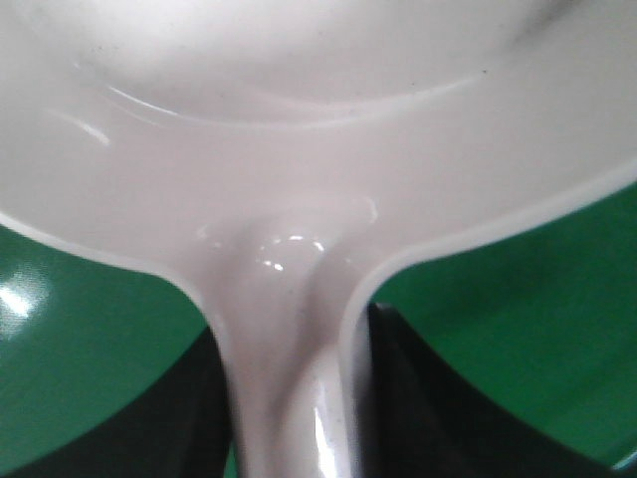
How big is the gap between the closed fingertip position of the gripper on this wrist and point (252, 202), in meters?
0.037

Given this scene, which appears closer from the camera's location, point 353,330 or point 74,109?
point 353,330

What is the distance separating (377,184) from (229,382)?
0.193ft

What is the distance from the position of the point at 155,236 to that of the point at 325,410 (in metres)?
0.058

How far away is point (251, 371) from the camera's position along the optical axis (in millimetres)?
101

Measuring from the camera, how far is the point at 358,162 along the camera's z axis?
0.421 ft

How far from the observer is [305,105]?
141 millimetres

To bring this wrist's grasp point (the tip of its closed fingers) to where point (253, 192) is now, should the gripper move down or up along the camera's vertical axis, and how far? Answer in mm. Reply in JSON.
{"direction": "up", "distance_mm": 37}

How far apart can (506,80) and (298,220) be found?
2.37 inches

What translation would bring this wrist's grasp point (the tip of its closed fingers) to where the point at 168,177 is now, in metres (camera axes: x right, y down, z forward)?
(-0.036, -0.040, 0.009)

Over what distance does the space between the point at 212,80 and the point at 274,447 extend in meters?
0.093

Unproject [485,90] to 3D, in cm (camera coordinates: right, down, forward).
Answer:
(4.5, -3.1, 12.2)

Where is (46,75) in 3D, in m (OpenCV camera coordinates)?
(-0.068, -0.037, 0.130)

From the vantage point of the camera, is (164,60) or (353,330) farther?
(164,60)

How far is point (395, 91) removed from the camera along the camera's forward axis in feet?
0.451

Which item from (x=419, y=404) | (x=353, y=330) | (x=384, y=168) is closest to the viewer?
(x=419, y=404)

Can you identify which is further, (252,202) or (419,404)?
(252,202)

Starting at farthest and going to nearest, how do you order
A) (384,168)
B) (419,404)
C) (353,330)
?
(384,168), (353,330), (419,404)

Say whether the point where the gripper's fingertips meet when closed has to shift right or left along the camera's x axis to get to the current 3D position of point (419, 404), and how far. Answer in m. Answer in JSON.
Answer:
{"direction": "right", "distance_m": 0.019}

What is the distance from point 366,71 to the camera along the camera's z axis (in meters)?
0.136

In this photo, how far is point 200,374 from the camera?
0.282 feet

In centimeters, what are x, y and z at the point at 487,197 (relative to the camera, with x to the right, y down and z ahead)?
(4.5, -0.5, 12.1)

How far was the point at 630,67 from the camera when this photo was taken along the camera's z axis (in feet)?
0.332

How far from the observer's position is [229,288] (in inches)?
4.23

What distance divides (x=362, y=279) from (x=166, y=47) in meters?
0.079

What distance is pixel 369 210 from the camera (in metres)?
0.123

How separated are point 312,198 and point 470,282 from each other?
8.3 cm
